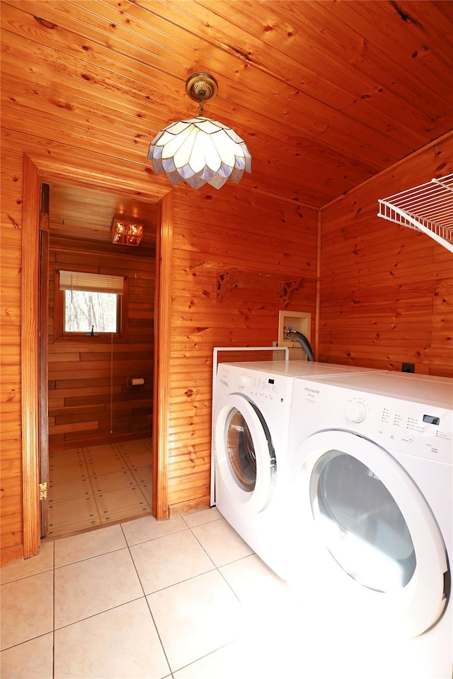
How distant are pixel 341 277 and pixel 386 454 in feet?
5.73

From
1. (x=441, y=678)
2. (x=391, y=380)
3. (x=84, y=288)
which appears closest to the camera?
(x=441, y=678)

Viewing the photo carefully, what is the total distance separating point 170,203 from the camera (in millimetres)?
2020

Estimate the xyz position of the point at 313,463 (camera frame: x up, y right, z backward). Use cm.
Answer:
(-52, 36, -127)

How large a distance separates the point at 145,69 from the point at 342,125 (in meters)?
1.06

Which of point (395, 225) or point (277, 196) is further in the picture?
point (277, 196)

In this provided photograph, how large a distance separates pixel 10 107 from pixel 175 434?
2.03 meters

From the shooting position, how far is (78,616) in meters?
1.34

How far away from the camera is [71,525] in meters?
1.99

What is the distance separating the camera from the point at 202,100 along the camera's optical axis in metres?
1.37

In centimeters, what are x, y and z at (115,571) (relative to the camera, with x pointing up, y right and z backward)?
(-122, -59, -161)

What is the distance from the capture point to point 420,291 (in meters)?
1.86

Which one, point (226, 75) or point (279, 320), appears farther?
point (279, 320)

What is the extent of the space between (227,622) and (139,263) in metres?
3.28

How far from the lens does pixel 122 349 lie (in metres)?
3.58

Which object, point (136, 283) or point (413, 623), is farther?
point (136, 283)

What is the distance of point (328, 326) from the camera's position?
257 cm

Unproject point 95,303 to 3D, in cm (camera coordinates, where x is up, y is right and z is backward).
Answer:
(41, -146, -343)

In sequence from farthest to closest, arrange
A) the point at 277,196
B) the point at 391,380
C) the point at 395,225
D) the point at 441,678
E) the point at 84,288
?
the point at 84,288 > the point at 277,196 > the point at 395,225 > the point at 391,380 > the point at 441,678

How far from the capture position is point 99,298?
136 inches

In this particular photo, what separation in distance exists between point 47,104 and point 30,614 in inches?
94.4

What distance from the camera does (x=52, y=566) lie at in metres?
1.64

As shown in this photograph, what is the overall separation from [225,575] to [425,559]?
111 cm
